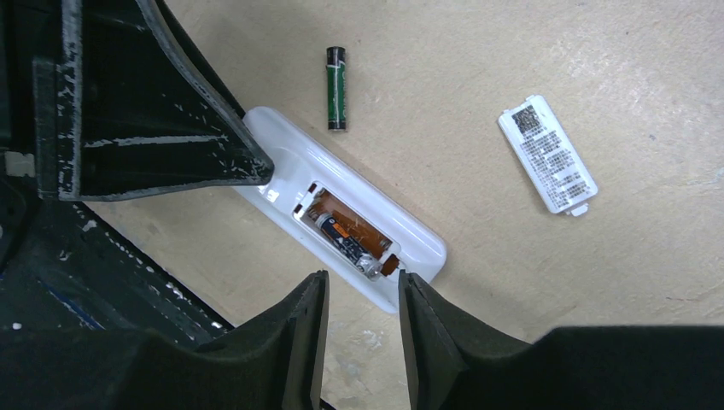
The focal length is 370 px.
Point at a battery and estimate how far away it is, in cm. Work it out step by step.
Location: (335, 51)
Endpoints: (335, 46), (336, 130)
Apparent span = sqrt((336 - 335)^2 + (130 - 46)^2) = 84 px
Actual span ≈ 4.3 cm
Distance = focal length * actual span / apparent span = 370 * 4.3 / 84 = 18.9 cm
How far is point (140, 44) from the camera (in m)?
0.122
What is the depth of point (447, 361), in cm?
6.5
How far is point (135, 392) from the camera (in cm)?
3.3
